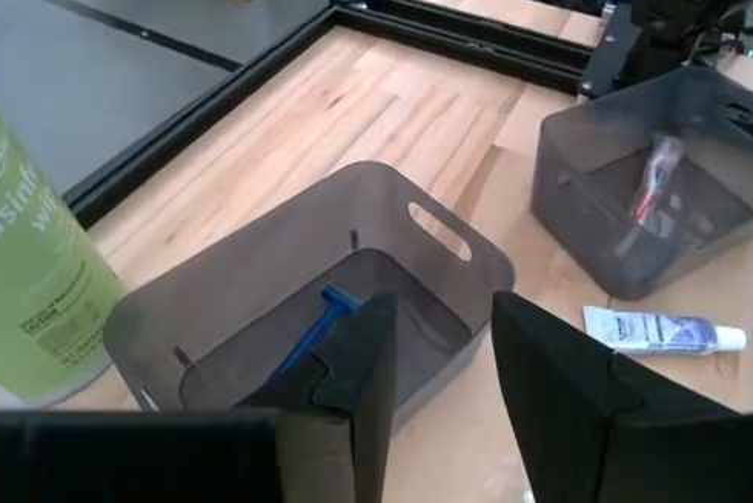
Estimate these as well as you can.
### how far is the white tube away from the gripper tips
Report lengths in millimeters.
277

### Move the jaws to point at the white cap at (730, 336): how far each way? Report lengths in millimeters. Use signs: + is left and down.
-209, +123

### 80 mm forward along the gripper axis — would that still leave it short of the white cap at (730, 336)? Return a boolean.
true

